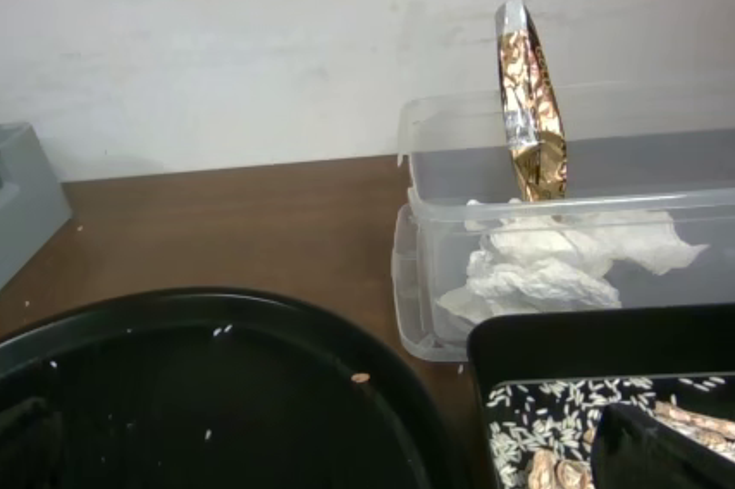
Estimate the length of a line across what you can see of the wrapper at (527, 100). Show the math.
True span ≈ 3.6 cm
Edge pixels: (504, 105), (553, 96)
Span in the image = √((553 − 504)² + (105 − 96)²) = 50 px
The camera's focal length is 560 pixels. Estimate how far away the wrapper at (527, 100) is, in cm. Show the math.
Depth = focal length × true span / span in the image = 560 × 3.6 / 50 = 40.3 cm
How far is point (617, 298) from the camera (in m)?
0.309
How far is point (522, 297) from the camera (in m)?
0.311
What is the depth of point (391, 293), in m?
0.405
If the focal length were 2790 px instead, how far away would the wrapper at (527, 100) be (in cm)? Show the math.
Depth = focal length × true span / span in the image = 2790 × 3.6 / 50 = 200.9 cm
